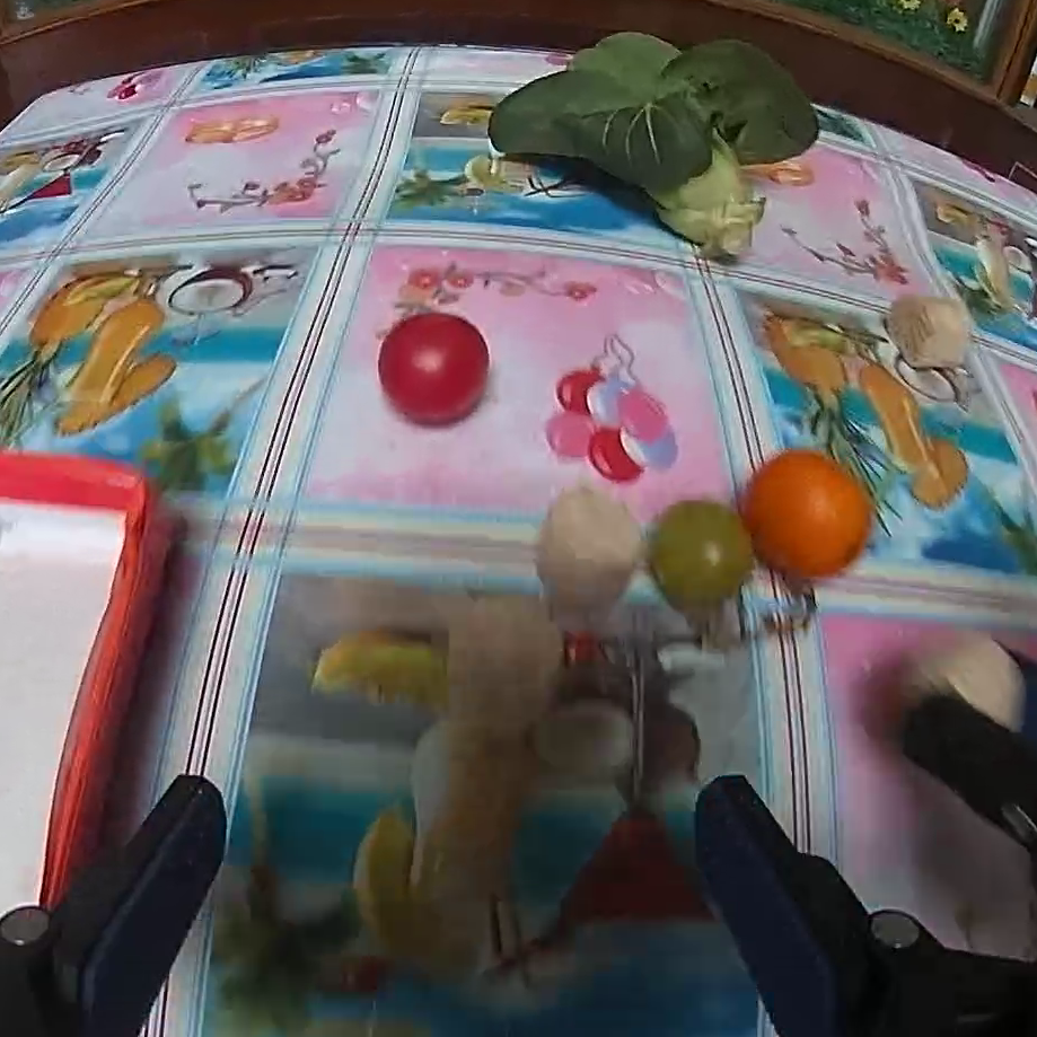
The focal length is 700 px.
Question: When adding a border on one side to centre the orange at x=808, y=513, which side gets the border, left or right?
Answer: right

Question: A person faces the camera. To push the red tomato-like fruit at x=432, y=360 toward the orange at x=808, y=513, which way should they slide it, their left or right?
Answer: left

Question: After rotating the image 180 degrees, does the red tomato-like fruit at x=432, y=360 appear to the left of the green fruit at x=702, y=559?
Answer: no

